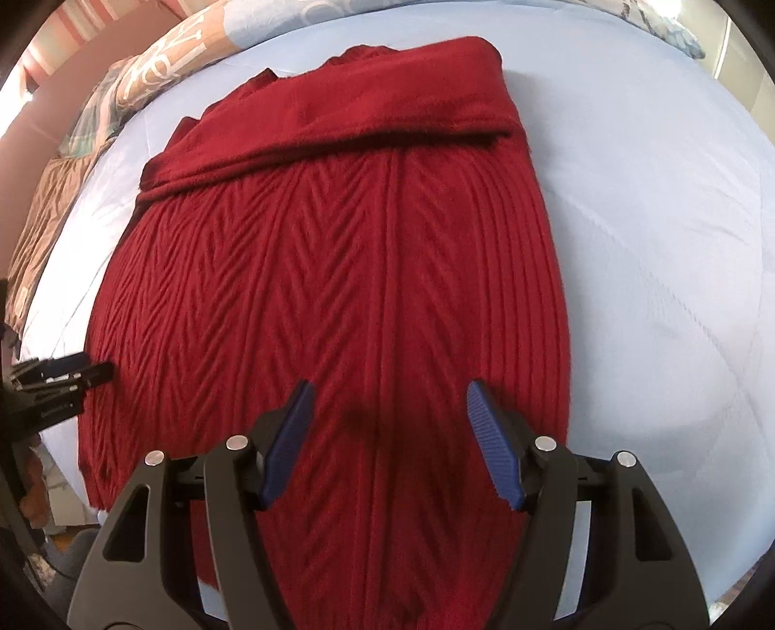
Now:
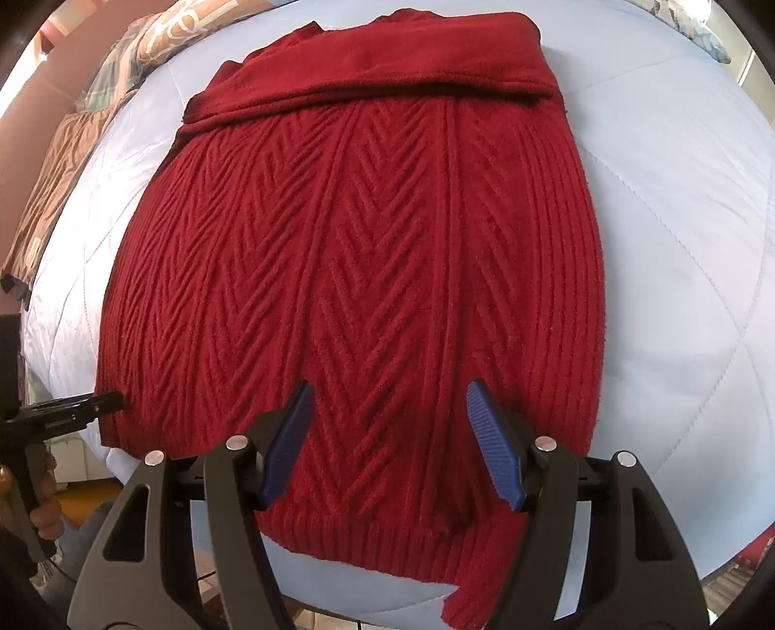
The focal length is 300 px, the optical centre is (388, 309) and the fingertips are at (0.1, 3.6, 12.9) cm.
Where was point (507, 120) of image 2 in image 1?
[459, 168]
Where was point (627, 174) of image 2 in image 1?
[600, 211]
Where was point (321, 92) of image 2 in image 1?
[261, 156]
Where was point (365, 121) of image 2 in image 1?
[304, 188]
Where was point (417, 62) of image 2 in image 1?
[359, 111]
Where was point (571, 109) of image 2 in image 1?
[535, 145]
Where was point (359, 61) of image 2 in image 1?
[300, 116]
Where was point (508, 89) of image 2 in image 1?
[460, 131]
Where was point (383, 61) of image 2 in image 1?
[324, 114]
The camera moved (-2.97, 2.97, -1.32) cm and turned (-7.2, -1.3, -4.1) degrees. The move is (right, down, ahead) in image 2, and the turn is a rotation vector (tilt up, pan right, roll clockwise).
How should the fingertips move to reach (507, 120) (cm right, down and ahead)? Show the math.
In image 1: (459, 168)
Lens distortion: too large to triangulate
Depth by eye ~ 16.5 cm
Right of the camera ~ 8.2 cm
Down from the camera ~ -13.1 cm
From the fingertips = (right, down, depth) - fingertips = (8.2, -13.1, 16.5) - (0.1, 3.6, 12.9) = (8.1, -16.7, 3.6) cm
Would the fingertips close on that exact spot? no
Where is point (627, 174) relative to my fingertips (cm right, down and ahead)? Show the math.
In image 1: (600, 211)
Lens distortion: too large to triangulate
Depth by eye ~ 14.9 cm
Right of the camera ~ 17.6 cm
Down from the camera ~ -9.9 cm
From the fingertips = (right, down, depth) - fingertips = (17.6, -9.9, 14.9) - (0.1, 3.6, 12.9) = (17.5, -13.5, 2.0) cm
Would the fingertips close on that exact spot? no
